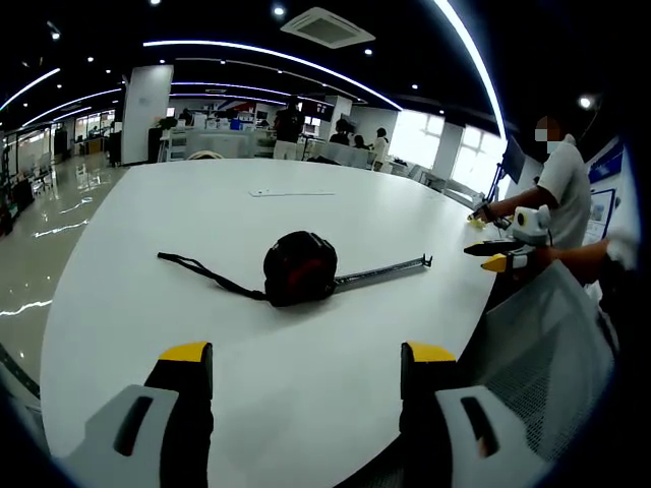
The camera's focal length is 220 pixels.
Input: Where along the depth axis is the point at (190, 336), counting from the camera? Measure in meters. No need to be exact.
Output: 0.2
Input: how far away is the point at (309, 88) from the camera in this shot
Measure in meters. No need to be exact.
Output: 6.0
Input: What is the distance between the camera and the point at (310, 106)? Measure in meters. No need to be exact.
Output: 3.2
